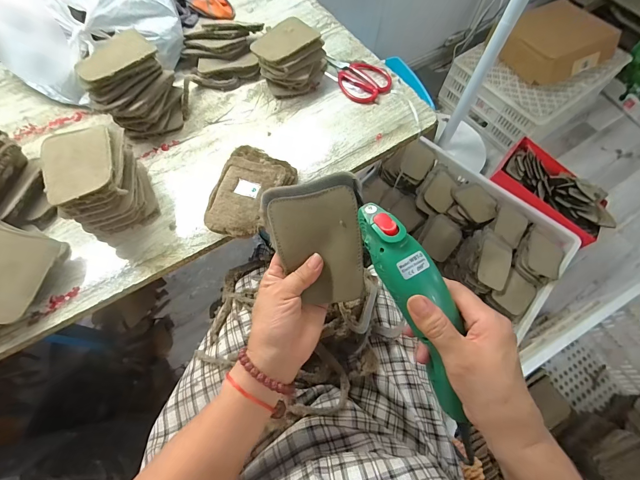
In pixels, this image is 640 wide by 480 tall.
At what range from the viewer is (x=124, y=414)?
0.800 metres

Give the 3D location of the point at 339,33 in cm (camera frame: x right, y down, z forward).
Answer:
(4.4, -47.2, 71.0)

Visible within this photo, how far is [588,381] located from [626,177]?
35.84 inches

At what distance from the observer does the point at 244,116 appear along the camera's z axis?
58.9 cm

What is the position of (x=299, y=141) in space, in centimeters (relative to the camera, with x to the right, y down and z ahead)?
(-3.7, -17.8, 56.2)

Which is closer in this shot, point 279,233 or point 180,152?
point 279,233

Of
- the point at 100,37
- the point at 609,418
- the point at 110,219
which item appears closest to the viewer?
the point at 110,219

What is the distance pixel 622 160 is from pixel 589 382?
1.001 meters

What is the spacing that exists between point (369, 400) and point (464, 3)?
1.621 m

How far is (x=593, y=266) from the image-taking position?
1.049 m

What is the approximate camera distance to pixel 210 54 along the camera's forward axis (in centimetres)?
61.1

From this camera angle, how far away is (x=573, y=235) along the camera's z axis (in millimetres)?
868

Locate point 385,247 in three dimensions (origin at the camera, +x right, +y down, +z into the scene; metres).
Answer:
(0.054, 0.006, 0.259)

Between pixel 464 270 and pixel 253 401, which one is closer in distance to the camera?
pixel 253 401

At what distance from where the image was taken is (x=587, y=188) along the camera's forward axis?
103.1 centimetres

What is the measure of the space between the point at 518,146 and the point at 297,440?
1117 mm

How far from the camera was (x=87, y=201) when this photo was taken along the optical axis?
0.383 m

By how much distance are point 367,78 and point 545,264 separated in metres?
0.662

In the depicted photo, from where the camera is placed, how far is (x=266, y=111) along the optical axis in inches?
23.36

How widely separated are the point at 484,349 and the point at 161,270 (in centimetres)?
41.6

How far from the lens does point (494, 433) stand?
0.746ft

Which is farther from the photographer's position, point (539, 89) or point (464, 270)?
point (539, 89)

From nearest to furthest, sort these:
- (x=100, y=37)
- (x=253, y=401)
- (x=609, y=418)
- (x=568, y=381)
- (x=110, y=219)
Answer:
(x=253, y=401) → (x=110, y=219) → (x=100, y=37) → (x=609, y=418) → (x=568, y=381)
